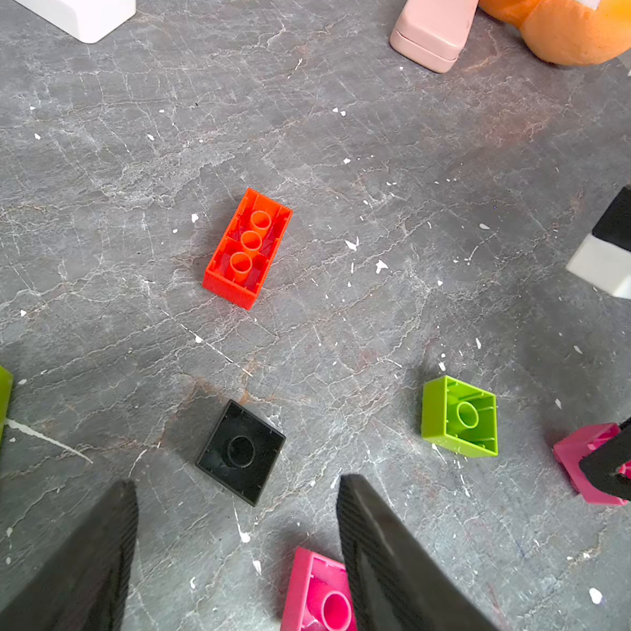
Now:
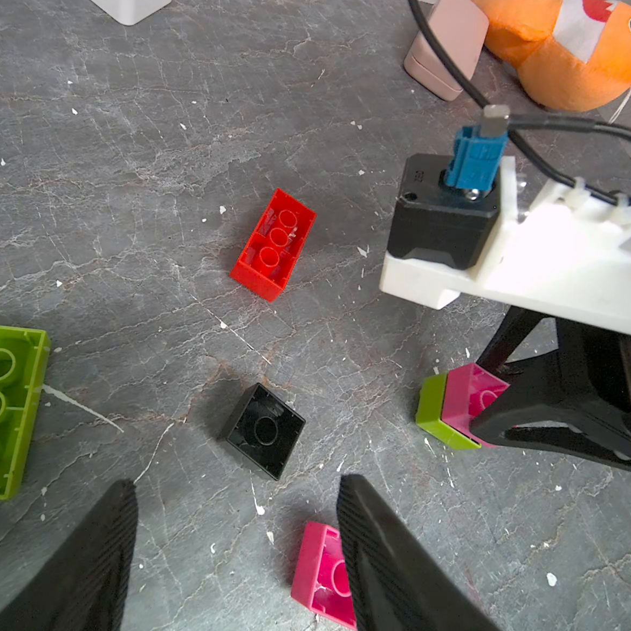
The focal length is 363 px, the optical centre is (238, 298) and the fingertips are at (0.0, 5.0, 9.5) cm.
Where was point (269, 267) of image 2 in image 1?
[242, 274]
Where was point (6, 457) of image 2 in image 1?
out of view
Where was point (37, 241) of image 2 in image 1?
[0, 272]
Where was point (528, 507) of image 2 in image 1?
[562, 513]
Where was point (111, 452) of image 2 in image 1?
[80, 485]
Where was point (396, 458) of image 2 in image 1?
[399, 468]
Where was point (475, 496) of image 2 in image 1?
[496, 504]
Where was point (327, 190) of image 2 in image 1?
[309, 183]
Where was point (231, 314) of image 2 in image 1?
[207, 326]
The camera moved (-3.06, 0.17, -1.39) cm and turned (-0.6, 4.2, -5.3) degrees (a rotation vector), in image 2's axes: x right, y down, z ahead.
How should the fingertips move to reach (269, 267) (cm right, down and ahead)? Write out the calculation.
Same point in image 1: (242, 274)
Lens distortion: small
With the camera's turn undone = (242, 274) rotated by (0.6, -4.2, 5.3) degrees = (218, 269)
Shift in x = 218 - 269 = -51 px
Pixels from centre = 218 - 238 = -20 px
Depth = (focal length · move right - pixels from centre · move ahead) / shift = (363 · (-3.06) - (-20) · (-1.39)) / (-51) = (-1110.78 - 27.8) / (-51) = -1138.58 / (-51) = 22.3 cm
Right of the camera ≈ 1.9 cm
Down from the camera ≈ -1.7 cm
Offset = (right, down, depth) - fingertips = (1.9, -1.7, 22.3) - (0.0, 5.0, 9.5) = (1.9, -6.7, 12.8) cm
If I closed now, would that point be between the fingertips? no
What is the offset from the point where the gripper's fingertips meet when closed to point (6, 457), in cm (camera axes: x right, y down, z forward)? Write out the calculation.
Same point in image 1: out of view, so can't triangulate
Estimated depth ≈ 15.3 cm
Right of the camera ≈ -9.8 cm
Down from the camera ≈ 6.3 cm
Offset = (right, down, depth) - fingertips = (-9.8, 6.3, 15.3) - (0.0, 5.0, 9.5) = (-9.8, 1.3, 5.8) cm
If I closed now, would that point be between the fingertips? no
